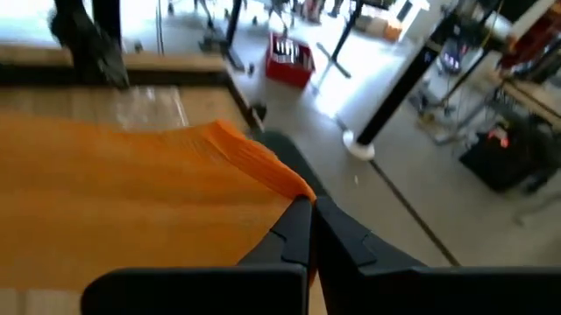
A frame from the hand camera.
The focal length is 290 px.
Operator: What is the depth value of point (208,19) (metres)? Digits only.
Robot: 2.910
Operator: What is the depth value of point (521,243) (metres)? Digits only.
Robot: 2.381
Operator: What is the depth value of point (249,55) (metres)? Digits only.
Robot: 2.800
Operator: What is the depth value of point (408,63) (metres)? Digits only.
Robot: 1.820
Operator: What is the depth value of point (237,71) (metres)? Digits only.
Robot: 2.555
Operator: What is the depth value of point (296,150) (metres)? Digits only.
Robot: 0.636
